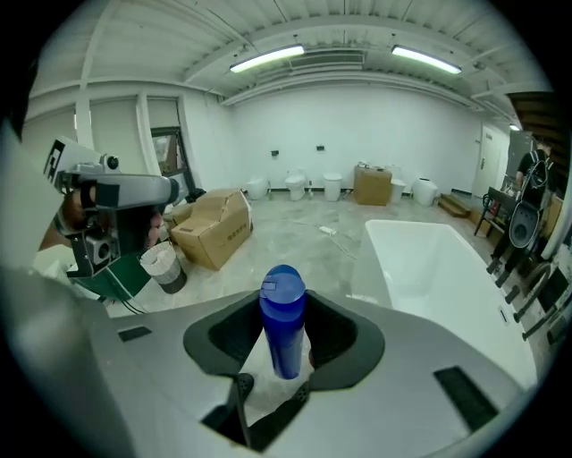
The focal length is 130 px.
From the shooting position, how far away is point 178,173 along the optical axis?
2.196m

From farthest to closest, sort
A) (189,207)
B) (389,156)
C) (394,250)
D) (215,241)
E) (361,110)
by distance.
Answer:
1. (389,156)
2. (361,110)
3. (189,207)
4. (215,241)
5. (394,250)

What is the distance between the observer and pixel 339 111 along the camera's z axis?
226.7 centimetres

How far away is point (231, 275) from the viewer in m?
1.251

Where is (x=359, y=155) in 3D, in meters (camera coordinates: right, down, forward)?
(1.614, -1.579, 2.607)

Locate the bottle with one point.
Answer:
[284,326]

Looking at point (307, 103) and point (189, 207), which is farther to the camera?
point (307, 103)

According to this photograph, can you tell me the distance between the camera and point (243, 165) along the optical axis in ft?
11.419

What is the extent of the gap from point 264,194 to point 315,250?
2310 mm

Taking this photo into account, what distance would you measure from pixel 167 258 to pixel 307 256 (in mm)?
1369

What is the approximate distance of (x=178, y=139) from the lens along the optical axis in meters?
1.961

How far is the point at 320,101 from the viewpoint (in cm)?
225.8

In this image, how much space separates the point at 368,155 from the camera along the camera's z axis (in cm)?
254.1

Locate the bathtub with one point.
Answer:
(447, 268)

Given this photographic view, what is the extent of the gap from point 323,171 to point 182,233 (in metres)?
3.024

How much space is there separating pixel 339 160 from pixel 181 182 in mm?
3542

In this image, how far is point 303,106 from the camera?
7.890 feet

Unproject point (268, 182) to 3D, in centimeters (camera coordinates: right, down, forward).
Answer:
(-47.6, -110.1, 328.3)

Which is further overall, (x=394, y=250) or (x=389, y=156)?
(x=389, y=156)
